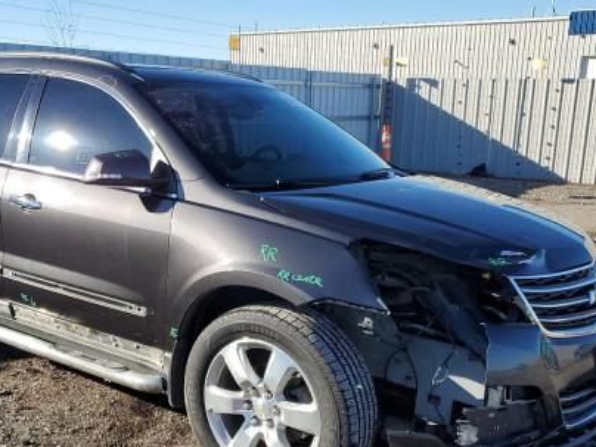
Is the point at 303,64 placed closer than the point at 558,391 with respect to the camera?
No

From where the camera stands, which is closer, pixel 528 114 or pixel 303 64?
pixel 528 114

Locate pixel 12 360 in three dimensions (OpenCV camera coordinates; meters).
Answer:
(-1.94, 0.93, 4.82)

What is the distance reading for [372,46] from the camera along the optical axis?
32.4m

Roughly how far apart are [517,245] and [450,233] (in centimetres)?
28

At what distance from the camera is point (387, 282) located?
10.1 ft

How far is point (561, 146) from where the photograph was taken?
1768 cm

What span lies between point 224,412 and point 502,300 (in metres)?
1.28

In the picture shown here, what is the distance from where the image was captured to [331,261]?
3052mm

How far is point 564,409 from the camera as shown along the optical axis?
3.14 metres

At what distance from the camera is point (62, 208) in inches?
149

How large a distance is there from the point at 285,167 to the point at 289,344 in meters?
1.20

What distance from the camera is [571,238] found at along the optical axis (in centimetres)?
353

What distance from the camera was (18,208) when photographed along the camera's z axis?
156 inches

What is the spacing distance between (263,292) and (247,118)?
1.25 m

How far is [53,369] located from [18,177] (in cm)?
140

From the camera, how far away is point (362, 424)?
293 cm

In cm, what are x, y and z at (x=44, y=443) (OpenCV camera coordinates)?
(-132, 115, 369)

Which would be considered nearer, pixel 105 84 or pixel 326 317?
pixel 326 317

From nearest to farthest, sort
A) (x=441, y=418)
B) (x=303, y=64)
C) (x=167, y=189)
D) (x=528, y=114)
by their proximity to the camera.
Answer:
1. (x=441, y=418)
2. (x=167, y=189)
3. (x=528, y=114)
4. (x=303, y=64)

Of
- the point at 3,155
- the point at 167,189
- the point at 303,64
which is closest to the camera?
the point at 167,189

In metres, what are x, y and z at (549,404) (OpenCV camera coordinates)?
(1.02, 0.74, 3.06)

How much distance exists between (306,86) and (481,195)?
13065 mm
